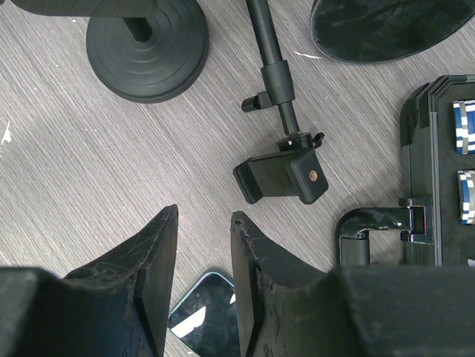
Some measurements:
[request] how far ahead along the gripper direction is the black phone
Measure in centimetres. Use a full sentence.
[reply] To be level with the black phone, the gripper must still advance 0.5 centimetres.
